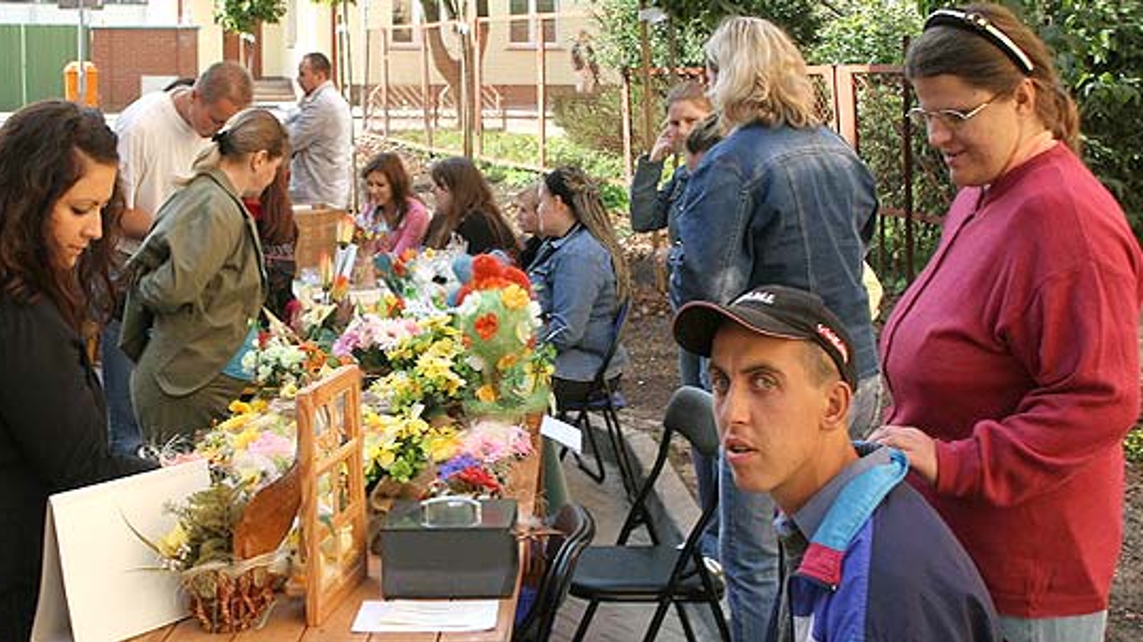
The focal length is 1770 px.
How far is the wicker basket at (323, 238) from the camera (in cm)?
978.9
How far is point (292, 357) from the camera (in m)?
5.262
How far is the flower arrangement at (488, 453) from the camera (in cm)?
437.9
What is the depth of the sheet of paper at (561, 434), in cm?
503.1
